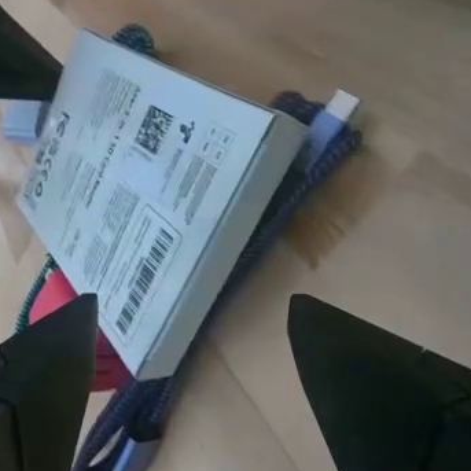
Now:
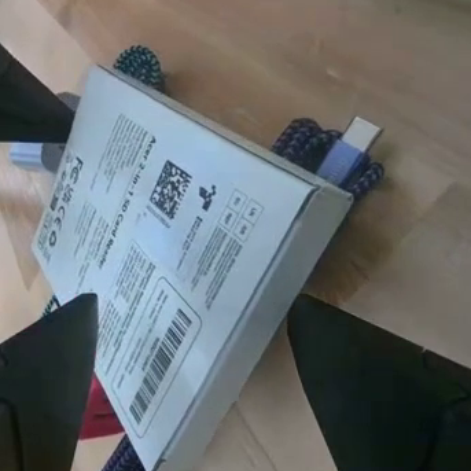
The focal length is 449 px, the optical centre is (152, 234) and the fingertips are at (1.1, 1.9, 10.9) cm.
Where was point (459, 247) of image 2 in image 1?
[429, 206]
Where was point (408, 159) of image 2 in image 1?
[383, 128]
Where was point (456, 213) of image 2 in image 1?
[426, 175]
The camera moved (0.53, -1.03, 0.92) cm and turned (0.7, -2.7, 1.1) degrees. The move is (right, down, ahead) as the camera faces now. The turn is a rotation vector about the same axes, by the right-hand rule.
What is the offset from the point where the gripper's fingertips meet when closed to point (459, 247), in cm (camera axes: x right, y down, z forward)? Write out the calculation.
In image 1: (429, 206)
Lens distortion: small
Without the rotation = (429, 206) rotated by (-0.7, 2.7, -1.1) degrees = (458, 205)
Disparity in y = 205 - 247 = -42 px
Pixels from centre = 205 - 234 = -29 px
Depth = (focal length * move down - pixels from centre * move ahead) / disparity = (449 * (-1.03) - (-29) * 0.92) / (-42) = (-462.47 - (-26.68)) / (-42) = -435.79 / (-42) = 10.4 cm
Right of the camera = (x - centre x) * depth / focal length = (459 - 152) * 10.4 / 449 = 7.1 cm
Down from the camera = (y - centre y) * depth / focal length = (247 - 234) * 10.4 / 449 = 0.3 cm
Offset = (right, down, depth) - fingertips = (7.1, 0.3, 10.4) - (1.1, 1.9, 10.9) = (6.0, -1.6, -0.5) cm
If I closed now, would that point be between the fingertips? no
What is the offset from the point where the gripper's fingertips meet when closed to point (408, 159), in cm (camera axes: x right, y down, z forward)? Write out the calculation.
In image 1: (383, 128)
Lens distortion: small
Without the rotation = (383, 128) rotated by (-0.7, 2.7, -1.1) degrees = (408, 126)
Disparity in y = 126 - 159 = -33 px
Pixels from centre = 126 - 234 = -108 px
Depth = (focal length * move down - pixels from centre * move ahead) / disparity = (449 * (-1.03) - (-108) * 0.92) / (-33) = (-462.47 - (-99.36)) / (-33) = -363.11 / (-33) = 11.0 cm
Right of the camera = (x - centre x) * depth / focal length = (408 - 152) * 11.0 / 449 = 6.3 cm
Down from the camera = (y - centre y) * depth / focal length = (159 - 234) * 11.0 / 449 = -1.8 cm
Offset = (right, down, depth) - fingertips = (6.3, -1.8, 11.0) - (1.1, 1.9, 10.9) = (5.2, -3.7, 0.1) cm
If I closed now, would that point be between the fingertips? no
